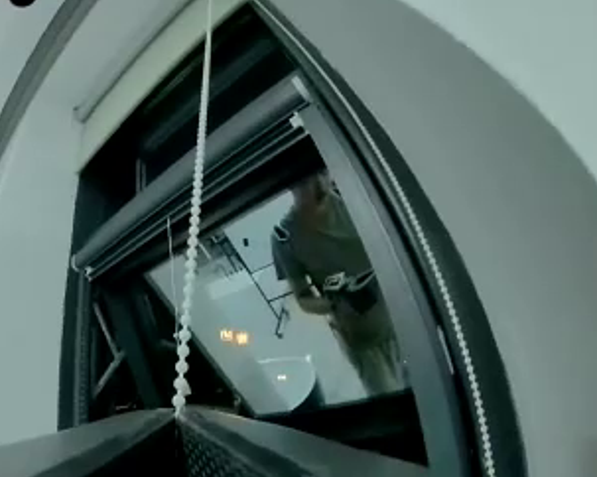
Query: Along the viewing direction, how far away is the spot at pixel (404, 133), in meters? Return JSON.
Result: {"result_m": 0.326}
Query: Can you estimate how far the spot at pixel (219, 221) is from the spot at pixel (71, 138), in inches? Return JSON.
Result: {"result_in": 31.3}
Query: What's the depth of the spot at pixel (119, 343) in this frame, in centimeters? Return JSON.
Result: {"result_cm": 68.3}
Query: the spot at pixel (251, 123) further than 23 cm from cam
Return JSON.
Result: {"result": true}
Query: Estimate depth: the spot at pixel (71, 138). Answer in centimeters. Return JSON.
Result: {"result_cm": 87.8}
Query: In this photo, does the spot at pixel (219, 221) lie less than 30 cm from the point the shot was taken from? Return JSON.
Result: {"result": false}
